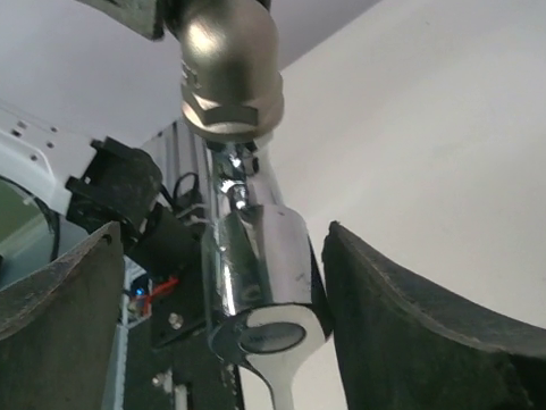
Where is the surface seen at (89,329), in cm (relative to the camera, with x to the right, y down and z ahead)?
(-4.2, 2.8, 10.9)

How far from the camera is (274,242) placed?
11.1 cm

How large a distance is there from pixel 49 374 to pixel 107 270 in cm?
4.1

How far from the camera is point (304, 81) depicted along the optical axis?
623mm

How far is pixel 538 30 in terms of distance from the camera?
44.7cm

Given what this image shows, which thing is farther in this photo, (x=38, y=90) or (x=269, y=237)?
(x=38, y=90)

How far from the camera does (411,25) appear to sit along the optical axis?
56.4cm

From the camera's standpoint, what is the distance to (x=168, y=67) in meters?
0.708

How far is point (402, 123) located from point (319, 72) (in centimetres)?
18.0

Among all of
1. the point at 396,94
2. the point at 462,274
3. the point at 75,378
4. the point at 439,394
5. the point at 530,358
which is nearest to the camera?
the point at 530,358

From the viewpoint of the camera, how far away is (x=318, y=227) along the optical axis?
0.446m

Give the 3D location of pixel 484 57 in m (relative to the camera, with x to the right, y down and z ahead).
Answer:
(0.195, -0.138, 0.464)

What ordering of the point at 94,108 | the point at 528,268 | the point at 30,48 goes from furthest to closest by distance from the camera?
1. the point at 94,108
2. the point at 30,48
3. the point at 528,268

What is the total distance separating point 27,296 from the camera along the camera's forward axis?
0.087 metres

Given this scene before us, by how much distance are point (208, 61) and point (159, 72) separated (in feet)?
2.130

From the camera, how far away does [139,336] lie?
1.583 feet

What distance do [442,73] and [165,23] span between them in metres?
0.430

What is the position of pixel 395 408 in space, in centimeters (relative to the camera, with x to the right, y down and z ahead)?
(2.2, 3.7, 9.3)

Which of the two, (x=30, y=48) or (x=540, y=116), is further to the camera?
(x=30, y=48)

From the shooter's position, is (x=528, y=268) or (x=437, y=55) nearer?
(x=528, y=268)

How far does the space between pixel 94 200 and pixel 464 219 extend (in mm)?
295

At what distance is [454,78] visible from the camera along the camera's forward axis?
18.40 inches

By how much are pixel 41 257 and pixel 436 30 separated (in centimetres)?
63.0
